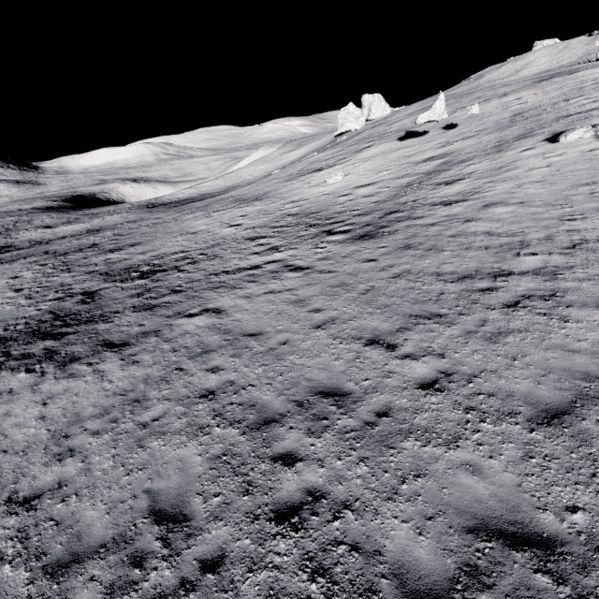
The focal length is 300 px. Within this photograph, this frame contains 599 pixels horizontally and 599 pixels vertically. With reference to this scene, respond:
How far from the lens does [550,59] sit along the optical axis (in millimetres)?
79250

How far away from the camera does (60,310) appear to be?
1695 centimetres

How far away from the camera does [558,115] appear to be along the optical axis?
22.9 m

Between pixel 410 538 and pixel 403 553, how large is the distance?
231mm

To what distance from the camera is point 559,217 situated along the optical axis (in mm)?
12414

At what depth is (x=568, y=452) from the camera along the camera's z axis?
5.10 m

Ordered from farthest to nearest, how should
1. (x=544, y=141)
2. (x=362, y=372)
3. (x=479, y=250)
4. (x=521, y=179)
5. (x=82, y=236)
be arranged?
(x=82, y=236) → (x=544, y=141) → (x=521, y=179) → (x=479, y=250) → (x=362, y=372)

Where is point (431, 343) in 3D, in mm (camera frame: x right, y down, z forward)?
(3645, 1198, 8242)

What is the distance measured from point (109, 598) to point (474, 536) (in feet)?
18.7

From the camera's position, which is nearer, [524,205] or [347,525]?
[347,525]

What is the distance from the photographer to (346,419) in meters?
6.70

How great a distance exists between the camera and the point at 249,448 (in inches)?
259

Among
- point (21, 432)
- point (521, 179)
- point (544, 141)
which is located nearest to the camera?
point (21, 432)

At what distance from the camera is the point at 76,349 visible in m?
12.4

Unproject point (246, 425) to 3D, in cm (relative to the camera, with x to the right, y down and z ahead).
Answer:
(-126, 301, 715)

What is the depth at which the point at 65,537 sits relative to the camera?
5.66m

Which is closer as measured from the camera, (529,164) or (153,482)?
(153,482)

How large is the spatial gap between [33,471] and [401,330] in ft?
33.4

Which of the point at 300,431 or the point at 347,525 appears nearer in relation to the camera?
the point at 347,525

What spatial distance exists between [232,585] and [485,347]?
7.22 m

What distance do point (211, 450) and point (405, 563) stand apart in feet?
14.0

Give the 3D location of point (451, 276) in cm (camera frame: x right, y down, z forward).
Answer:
(555, -84, 1094)

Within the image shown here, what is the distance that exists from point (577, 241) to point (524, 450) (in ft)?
30.9
